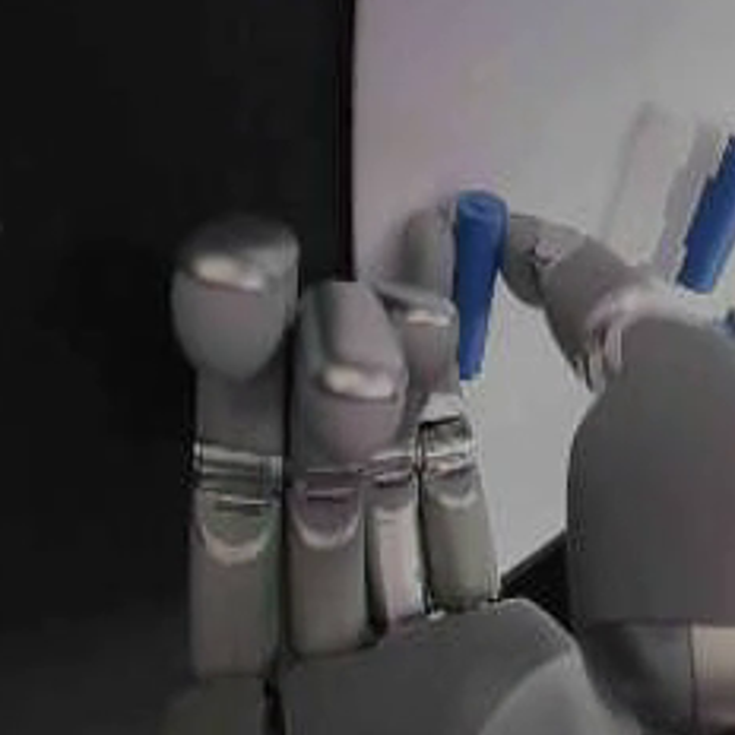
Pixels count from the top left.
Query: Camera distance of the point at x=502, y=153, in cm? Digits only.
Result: 11.7
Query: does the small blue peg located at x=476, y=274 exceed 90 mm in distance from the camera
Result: yes
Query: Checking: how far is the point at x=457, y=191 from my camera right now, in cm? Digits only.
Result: 12.0
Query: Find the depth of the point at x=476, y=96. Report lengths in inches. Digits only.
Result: 4.1
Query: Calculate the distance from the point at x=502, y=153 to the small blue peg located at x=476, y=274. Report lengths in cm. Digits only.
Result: 3.1
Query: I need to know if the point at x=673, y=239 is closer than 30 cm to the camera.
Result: yes
